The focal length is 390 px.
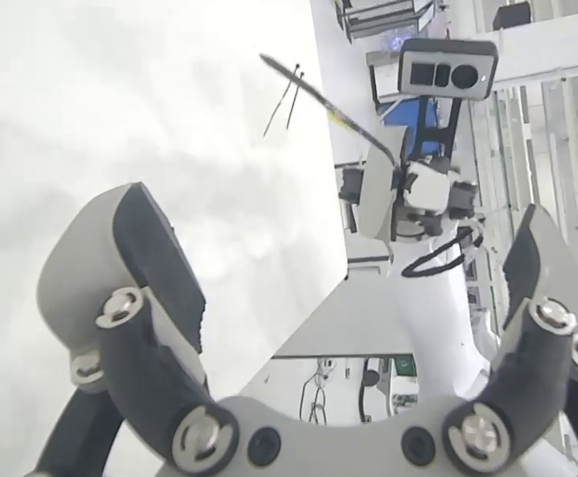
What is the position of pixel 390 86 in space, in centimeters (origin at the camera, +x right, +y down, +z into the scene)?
(116.0, -173.4, 383.0)

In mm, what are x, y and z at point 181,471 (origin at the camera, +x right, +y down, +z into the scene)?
(-16, 36, 66)

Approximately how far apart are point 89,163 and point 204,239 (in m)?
0.11

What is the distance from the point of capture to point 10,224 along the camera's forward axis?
0.606ft

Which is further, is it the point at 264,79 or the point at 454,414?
the point at 264,79

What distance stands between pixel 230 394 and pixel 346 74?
3404mm

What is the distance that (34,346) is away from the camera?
0.19 metres

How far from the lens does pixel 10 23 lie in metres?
0.18

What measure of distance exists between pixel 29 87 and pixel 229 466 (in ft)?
0.68

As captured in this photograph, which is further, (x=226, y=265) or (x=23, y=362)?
(x=226, y=265)

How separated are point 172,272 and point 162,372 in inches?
1.23

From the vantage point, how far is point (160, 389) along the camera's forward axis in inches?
3.00

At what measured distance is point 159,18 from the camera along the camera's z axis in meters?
0.28

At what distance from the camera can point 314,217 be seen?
57.9 cm

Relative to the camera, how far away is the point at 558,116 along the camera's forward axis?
368.9 cm

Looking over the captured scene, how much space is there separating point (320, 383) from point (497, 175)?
11.422 ft

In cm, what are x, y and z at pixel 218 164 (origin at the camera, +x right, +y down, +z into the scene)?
(-6.4, -6.9, 34.2)

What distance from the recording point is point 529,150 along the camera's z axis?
3.96 meters

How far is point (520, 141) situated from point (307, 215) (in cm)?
464.0

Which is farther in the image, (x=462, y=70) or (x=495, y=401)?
(x=462, y=70)

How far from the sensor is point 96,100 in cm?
22.6

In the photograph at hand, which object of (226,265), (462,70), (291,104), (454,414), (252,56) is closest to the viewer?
(454,414)

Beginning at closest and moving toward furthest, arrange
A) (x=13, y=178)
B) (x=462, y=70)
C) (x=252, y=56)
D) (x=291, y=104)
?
(x=13, y=178), (x=462, y=70), (x=252, y=56), (x=291, y=104)
